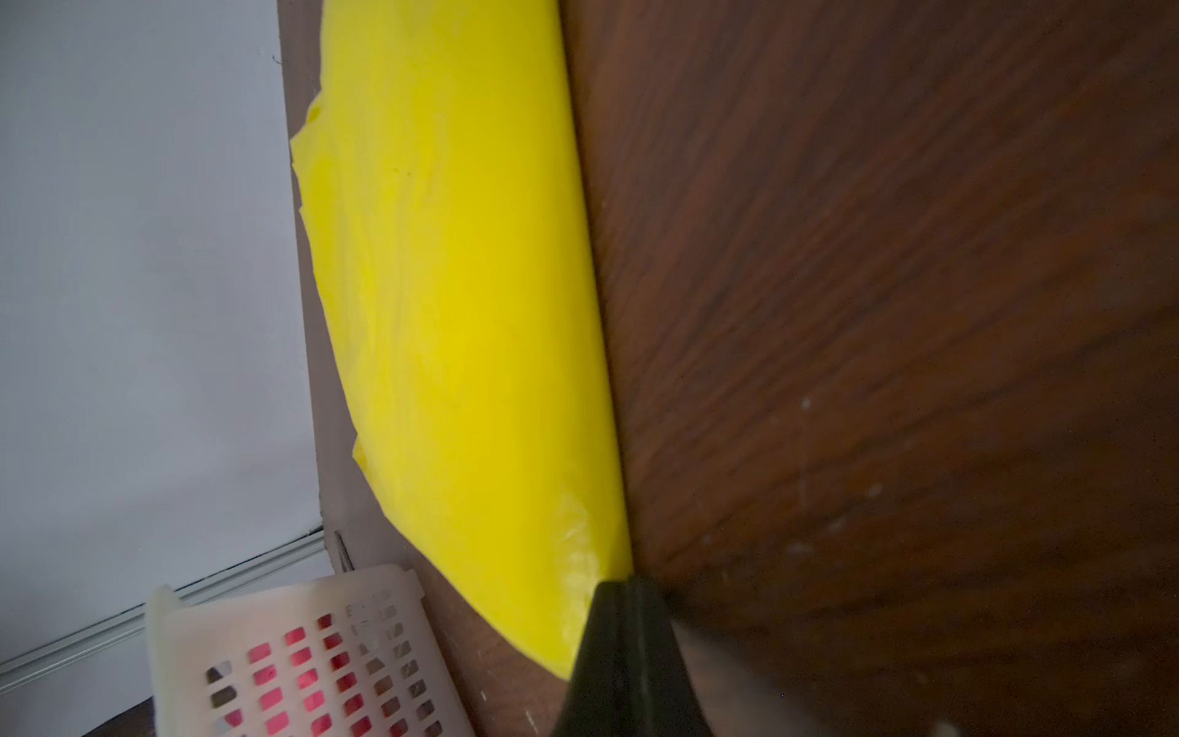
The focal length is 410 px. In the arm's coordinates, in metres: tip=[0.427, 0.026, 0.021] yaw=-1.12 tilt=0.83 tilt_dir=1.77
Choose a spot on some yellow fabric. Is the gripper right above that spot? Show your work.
Yellow fabric: pixel (436, 147)
Where the gripper would land: (640, 595)
Offset right in the picture ≈ -0.050 m
Offset up in the picture ≈ 0.096 m
Picture right, in the arm's axes = (cos(yaw), sin(yaw)) = (cos(-1.12), sin(-1.12)) = (0.436, -0.900)
Picture up, in the arm's axes = (-sin(yaw), cos(yaw)) = (0.900, 0.436)
Move = offset right * picture right + offset up * picture up = -0.050 * (0.436, -0.900) + 0.096 * (0.900, 0.436) = (0.065, 0.087) m
Goal = tip + move = (0.427, 0.026) + (0.065, 0.087) = (0.492, 0.113) m
Length of the move = sqrt(0.065^2 + 0.087^2) = 0.109 m
Lined up (within 0.02 m)? 0.109 >= 0.02, so no
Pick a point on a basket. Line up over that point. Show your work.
Basket: pixel (313, 658)
Where the gripper would land: (640, 595)
Offset right in the picture ≈ -0.153 m
Offset up in the picture ≈ -0.102 m
Picture right, in the arm's axes = (cos(yaw), sin(yaw)) = (cos(-1.12), sin(-1.12)) = (0.436, -0.900)
Picture up, in the arm's axes = (-sin(yaw), cos(yaw)) = (0.900, 0.436)
Move = offset right * picture right + offset up * picture up = -0.153 * (0.436, -0.900) + (-0.102) * (0.900, 0.436) = (-0.159, 0.093) m
Goal = tip + move = (0.427, 0.026) + (-0.159, 0.093) = (0.268, 0.119) m
Length of the move = sqrt((-0.159)^2 + 0.093^2) = 0.184 m
Lined up already (within 0.02 m)? 0.184 >= 0.02, so no
